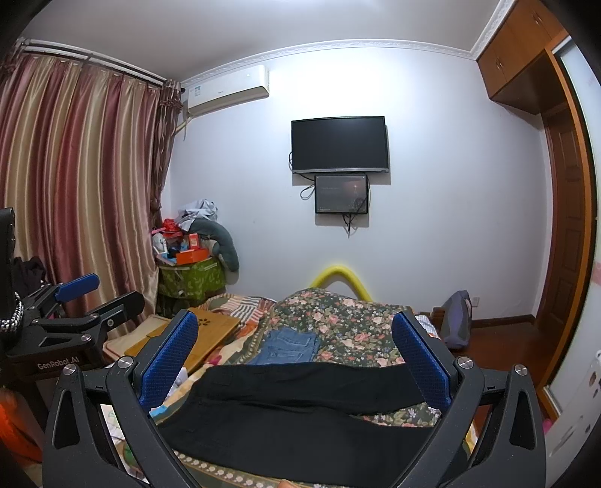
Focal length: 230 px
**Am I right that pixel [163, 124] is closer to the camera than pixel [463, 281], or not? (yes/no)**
No

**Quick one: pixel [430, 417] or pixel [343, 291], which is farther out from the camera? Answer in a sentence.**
In terms of distance to the camera, between pixel [343, 291] and pixel [430, 417] the larger belongs to pixel [343, 291].

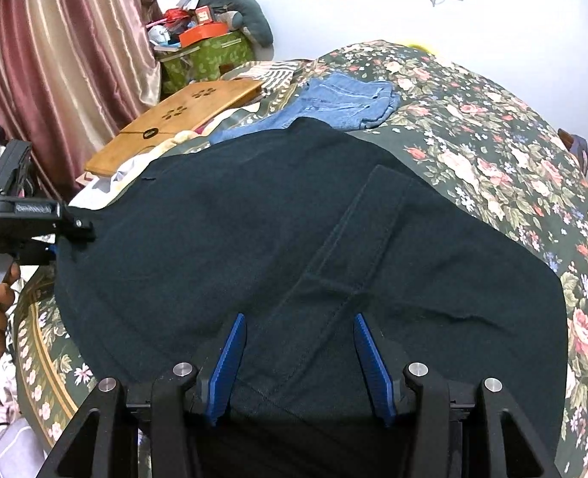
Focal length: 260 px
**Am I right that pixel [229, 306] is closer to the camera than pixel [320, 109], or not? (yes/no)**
Yes

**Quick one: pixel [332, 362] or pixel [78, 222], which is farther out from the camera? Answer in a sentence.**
In terms of distance to the camera, between pixel [78, 222] and pixel [332, 362] the larger belongs to pixel [78, 222].

